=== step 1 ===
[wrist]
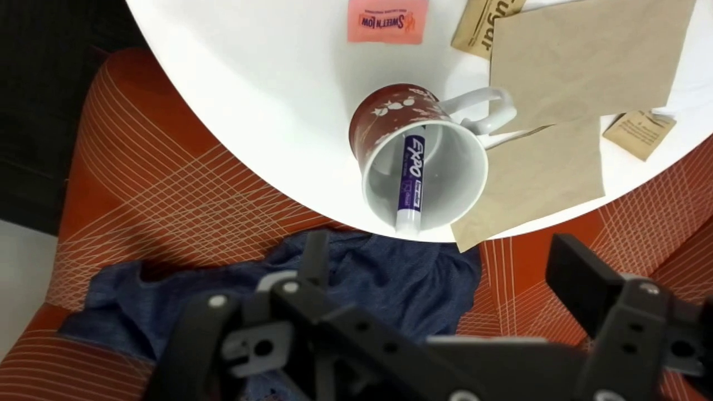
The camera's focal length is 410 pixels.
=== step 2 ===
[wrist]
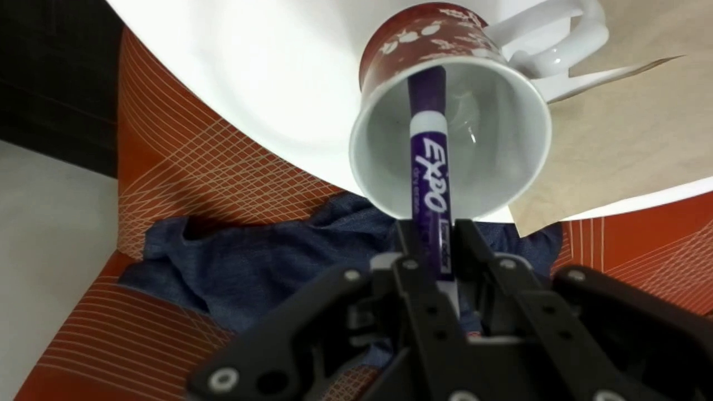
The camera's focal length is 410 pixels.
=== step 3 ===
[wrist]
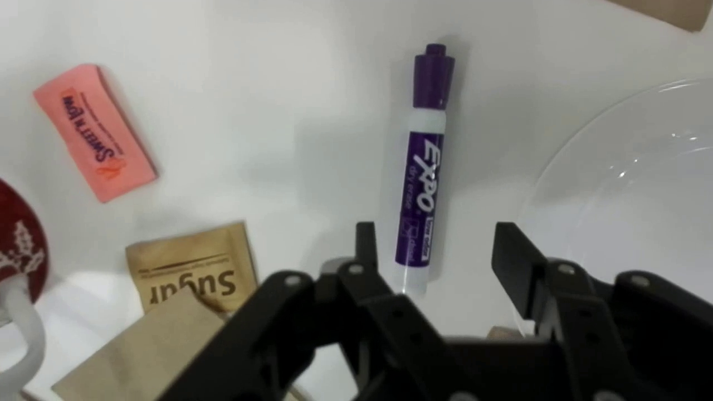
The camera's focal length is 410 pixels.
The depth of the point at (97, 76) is 18.8 cm.
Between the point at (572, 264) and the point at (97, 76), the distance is 21.1 cm.
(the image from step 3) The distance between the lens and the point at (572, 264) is 12.6 cm.
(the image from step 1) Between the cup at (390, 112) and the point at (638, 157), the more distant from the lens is the point at (638, 157).
